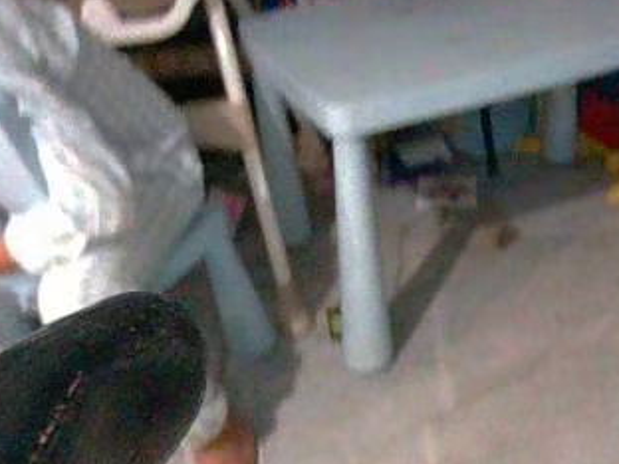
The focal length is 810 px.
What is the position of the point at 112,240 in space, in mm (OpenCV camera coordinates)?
(-222, 12, 941)

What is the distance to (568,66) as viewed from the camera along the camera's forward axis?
3.601 feet

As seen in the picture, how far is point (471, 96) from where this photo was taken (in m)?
1.070

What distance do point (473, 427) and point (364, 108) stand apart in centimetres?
45.6

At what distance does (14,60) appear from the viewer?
91.0 cm

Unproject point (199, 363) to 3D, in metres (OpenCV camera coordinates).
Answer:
(-0.013, 0.016, 0.099)

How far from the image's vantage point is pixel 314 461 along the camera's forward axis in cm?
108.8

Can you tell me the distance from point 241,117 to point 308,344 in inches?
15.46

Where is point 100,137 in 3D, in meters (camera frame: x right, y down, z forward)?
(-0.231, -0.104, 0.933)

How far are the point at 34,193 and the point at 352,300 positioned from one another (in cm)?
46.6

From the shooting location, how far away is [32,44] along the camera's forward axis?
37.37 inches

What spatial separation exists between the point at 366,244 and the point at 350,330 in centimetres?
14.6

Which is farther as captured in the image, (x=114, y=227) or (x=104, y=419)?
(x=114, y=227)

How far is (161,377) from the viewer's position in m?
0.091

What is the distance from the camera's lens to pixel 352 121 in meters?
1.046

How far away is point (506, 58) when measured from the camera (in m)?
1.094

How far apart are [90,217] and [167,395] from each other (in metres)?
0.860

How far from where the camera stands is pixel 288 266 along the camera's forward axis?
1.393 m
